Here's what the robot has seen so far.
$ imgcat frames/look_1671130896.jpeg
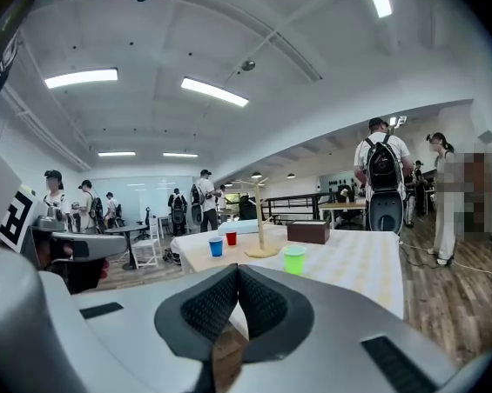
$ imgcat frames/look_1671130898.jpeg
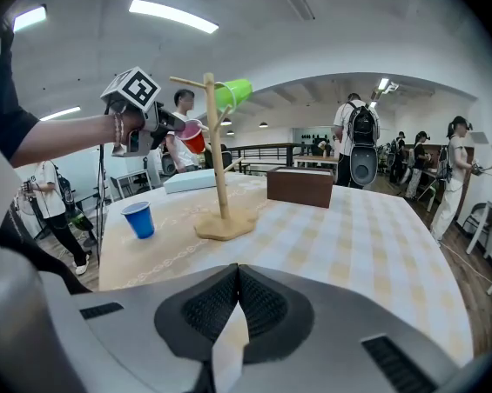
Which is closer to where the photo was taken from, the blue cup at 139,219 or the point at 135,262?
The point at 135,262 is the nearer one.
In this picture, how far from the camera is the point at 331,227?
Close to 0.9 feet.
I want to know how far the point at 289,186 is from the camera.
Roughly 1.3 feet.
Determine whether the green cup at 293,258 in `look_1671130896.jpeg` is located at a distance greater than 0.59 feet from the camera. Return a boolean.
True
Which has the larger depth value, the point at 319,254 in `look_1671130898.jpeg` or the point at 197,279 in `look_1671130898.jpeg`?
The point at 319,254 in `look_1671130898.jpeg` sits farther back.
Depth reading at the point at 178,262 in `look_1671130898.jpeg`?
That's 0.6 feet.
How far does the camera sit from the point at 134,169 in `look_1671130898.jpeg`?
Its depth is about 12.7 feet.
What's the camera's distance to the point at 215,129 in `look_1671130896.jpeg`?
15.7 feet, roughly.
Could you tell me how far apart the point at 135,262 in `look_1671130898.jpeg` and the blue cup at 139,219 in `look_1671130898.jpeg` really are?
Around 0.3 feet.
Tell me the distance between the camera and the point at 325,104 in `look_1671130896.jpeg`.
It's roughly 7.8 feet from the lens.
